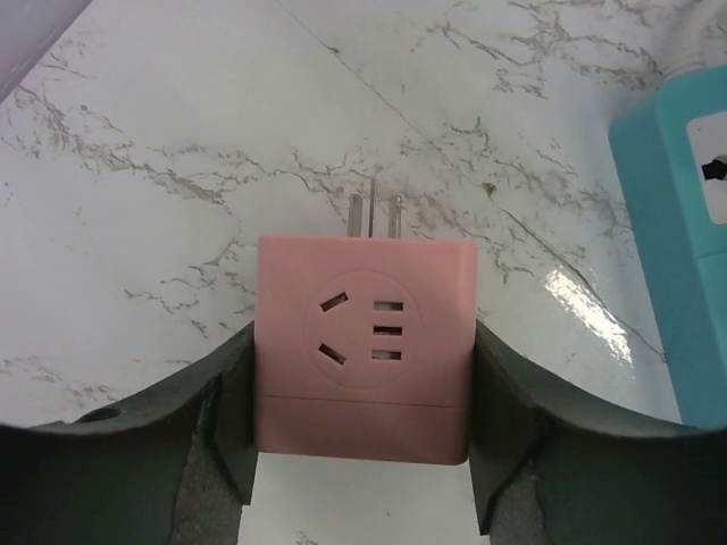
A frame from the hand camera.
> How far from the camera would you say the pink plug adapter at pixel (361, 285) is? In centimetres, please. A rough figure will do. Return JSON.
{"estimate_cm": 12}
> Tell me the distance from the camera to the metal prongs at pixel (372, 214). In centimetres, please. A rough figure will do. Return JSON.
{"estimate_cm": 18}
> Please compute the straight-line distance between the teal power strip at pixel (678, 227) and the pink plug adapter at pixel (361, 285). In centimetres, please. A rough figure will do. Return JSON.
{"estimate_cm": 11}
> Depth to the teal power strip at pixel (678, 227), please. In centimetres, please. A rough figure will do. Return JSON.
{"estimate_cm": 14}
